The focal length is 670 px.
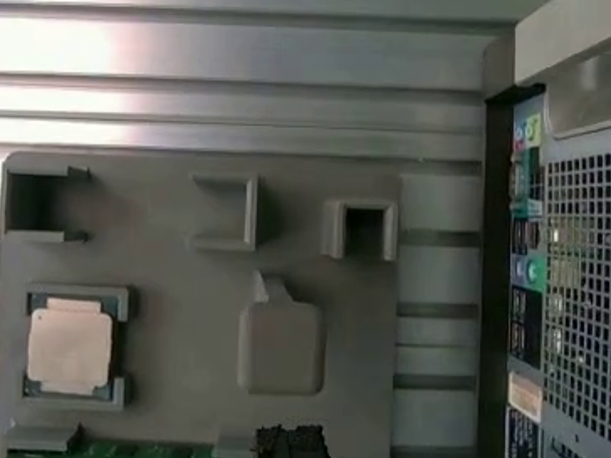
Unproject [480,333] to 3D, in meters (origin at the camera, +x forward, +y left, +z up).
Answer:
(0.363, -0.092, -0.054)

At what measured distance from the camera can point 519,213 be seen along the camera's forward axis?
0.35 metres

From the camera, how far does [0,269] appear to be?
35.3 cm

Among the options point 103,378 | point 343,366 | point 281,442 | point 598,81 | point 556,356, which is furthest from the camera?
point 343,366

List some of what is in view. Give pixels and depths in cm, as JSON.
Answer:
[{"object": "fixture", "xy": [182, 287], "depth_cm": 36.1}]

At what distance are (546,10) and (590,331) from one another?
0.444 feet

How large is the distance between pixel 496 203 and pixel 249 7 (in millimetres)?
172

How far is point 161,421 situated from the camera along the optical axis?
14.24 inches

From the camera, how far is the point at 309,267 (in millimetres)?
367

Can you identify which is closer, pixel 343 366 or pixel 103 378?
pixel 103 378

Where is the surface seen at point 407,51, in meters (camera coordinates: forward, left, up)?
(0.374, -0.056, 0.100)

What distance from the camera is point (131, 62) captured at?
0.36m

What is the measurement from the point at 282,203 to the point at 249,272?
4.2 centimetres

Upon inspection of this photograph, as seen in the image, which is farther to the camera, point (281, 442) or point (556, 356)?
point (556, 356)

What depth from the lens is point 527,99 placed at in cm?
34.5

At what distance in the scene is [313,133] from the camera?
37.1 cm

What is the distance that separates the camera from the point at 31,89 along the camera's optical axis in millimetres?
358

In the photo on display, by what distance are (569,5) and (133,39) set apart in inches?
8.75
